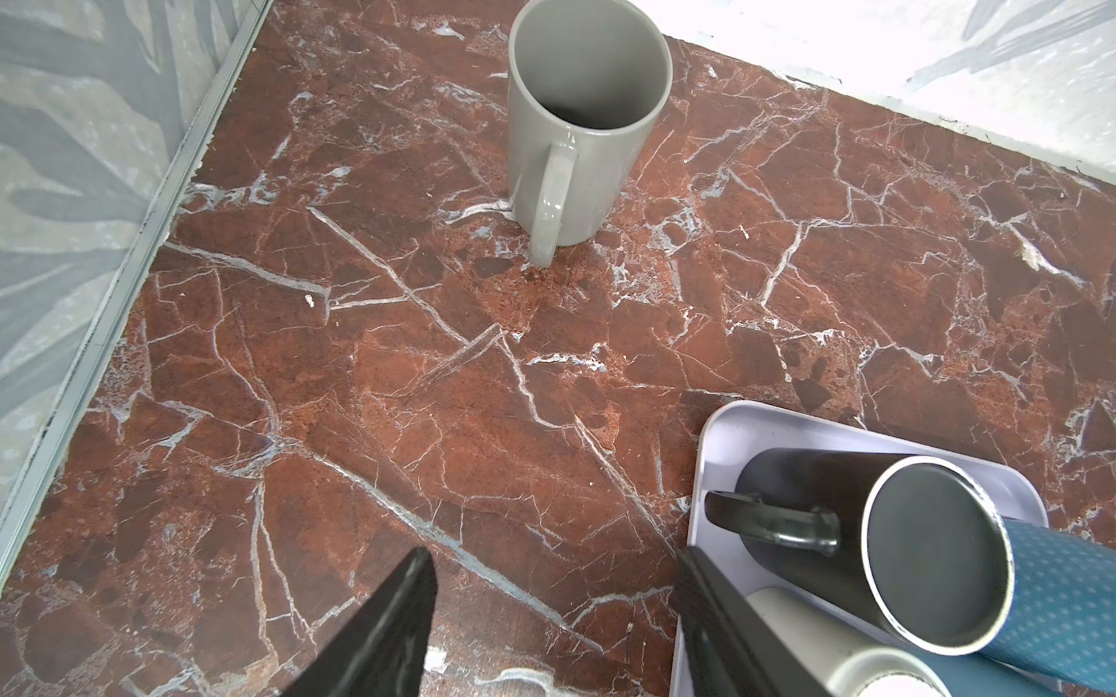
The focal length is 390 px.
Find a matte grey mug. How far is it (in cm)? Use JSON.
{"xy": [590, 74], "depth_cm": 22.9}
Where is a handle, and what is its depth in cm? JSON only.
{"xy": [792, 528], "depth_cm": 18.6}
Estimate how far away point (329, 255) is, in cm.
26.6
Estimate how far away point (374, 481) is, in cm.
24.2
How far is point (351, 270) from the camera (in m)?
0.266
